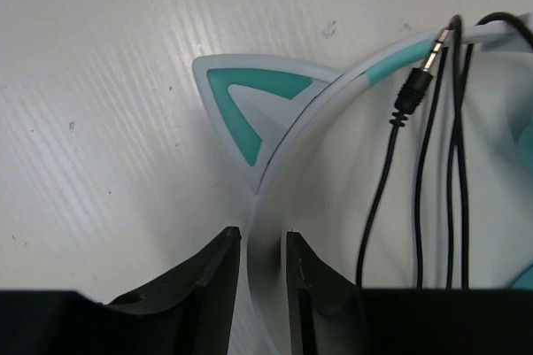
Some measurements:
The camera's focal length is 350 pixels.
How much farther forward along the tool axis is the pale headband at (x=304, y=133) than the fingertips?
Answer:
around 1.3 cm
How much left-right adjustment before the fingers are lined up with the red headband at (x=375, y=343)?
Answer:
not in this picture
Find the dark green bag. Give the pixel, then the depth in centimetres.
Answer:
no dark green bag in this image
